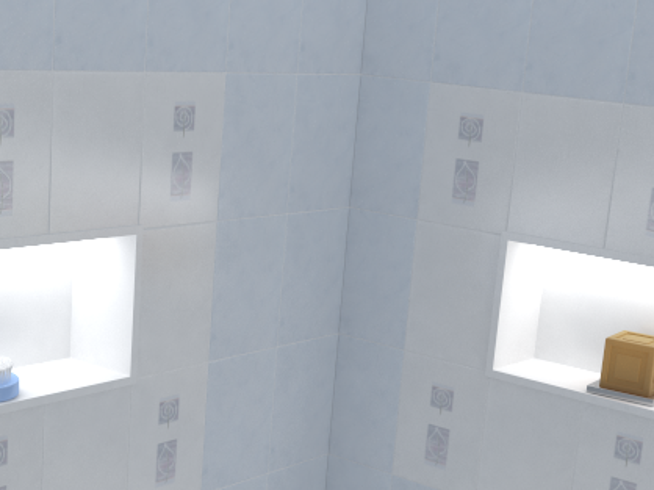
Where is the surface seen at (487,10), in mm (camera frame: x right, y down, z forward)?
(369, -538, 3295)

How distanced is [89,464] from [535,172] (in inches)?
47.8

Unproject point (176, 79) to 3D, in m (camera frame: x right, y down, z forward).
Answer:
(-0.32, -0.35, 3.01)

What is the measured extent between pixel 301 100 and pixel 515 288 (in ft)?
2.24

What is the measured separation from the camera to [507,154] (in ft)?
10.8

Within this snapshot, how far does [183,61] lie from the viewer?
119 inches

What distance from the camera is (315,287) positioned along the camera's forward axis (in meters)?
3.53

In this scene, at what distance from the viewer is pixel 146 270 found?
9.94ft

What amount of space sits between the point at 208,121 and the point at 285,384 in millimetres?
748

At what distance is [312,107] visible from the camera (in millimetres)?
3396

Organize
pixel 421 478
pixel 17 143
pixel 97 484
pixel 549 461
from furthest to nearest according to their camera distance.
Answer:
pixel 421 478 > pixel 549 461 > pixel 97 484 > pixel 17 143

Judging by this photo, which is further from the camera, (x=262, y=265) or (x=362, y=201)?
(x=362, y=201)

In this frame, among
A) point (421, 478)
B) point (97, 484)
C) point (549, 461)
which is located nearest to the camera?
point (97, 484)

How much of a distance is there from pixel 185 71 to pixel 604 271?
3.68 feet

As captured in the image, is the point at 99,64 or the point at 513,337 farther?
the point at 513,337

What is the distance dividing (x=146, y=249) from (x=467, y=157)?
830 mm

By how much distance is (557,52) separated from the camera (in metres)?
3.19

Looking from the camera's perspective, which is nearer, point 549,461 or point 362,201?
point 549,461

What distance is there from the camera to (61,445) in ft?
9.53

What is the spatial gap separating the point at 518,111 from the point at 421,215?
0.36m

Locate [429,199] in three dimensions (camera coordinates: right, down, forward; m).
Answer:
(0.25, -0.11, 3.43)

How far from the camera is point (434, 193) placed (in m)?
3.42

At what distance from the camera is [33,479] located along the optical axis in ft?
9.37
